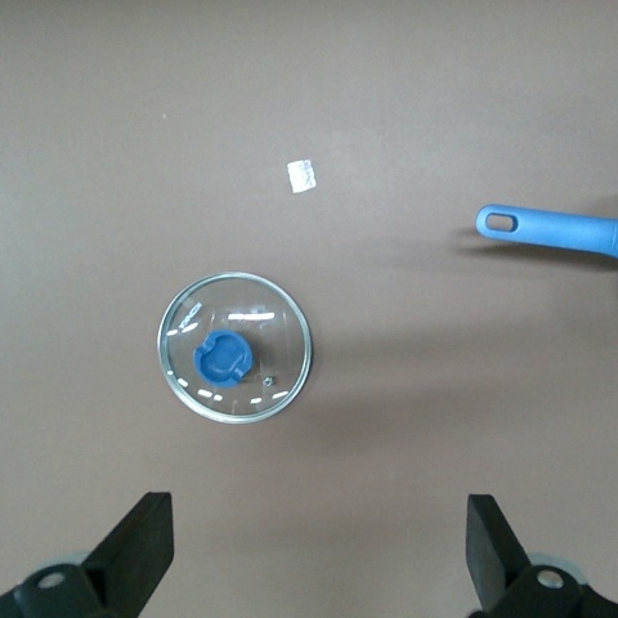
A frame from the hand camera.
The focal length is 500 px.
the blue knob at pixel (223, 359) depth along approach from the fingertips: 35.3cm
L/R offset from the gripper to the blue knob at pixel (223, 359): left by 12.6cm
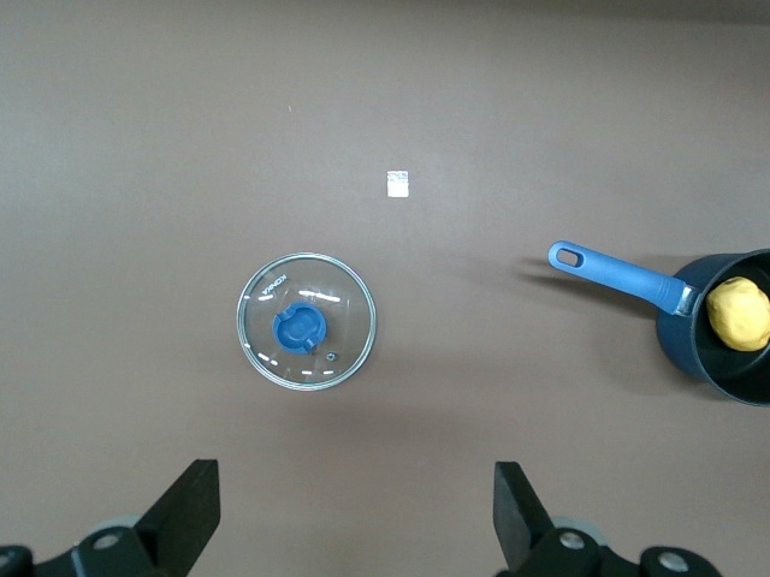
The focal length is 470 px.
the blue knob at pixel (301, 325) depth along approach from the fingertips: 37.3cm
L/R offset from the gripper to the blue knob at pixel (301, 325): left by 9.1cm
